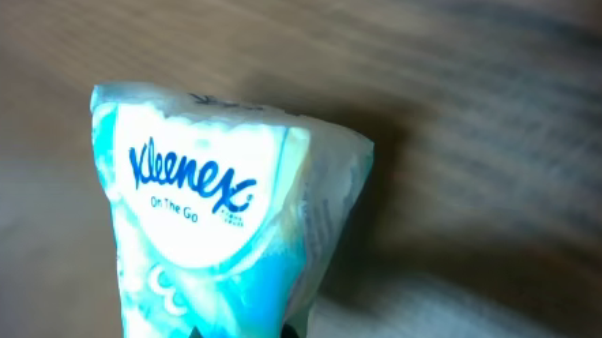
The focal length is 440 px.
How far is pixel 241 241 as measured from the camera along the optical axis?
0.238ft

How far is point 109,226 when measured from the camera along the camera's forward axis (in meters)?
0.17

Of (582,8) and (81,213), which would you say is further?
(81,213)

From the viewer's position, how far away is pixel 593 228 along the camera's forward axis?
8.7cm

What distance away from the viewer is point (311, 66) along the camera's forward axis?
11.2 cm

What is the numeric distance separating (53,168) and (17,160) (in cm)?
3.3

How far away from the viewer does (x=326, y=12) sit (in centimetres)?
10.8

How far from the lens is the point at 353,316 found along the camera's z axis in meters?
0.12

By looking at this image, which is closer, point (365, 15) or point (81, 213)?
point (365, 15)

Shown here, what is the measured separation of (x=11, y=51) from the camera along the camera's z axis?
18.6 cm

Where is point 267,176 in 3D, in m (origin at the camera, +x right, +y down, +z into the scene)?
(-0.006, 0.001, 0.072)

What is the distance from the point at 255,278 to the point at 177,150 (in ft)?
0.09

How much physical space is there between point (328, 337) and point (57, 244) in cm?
14.0

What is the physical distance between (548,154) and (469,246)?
25 mm

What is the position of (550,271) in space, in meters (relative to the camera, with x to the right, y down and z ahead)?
(0.050, 0.021, 0.092)

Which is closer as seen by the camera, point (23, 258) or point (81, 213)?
point (81, 213)

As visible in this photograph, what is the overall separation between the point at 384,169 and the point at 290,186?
4.1 centimetres

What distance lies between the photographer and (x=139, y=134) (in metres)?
0.08

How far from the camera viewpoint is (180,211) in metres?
0.08

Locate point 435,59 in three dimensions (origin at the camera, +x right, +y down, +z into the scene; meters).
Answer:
(0.028, -0.023, 0.097)

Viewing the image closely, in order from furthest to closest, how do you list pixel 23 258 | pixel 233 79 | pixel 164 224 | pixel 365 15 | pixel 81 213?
pixel 23 258 → pixel 81 213 → pixel 233 79 → pixel 365 15 → pixel 164 224

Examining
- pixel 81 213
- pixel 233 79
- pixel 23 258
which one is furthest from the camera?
pixel 23 258
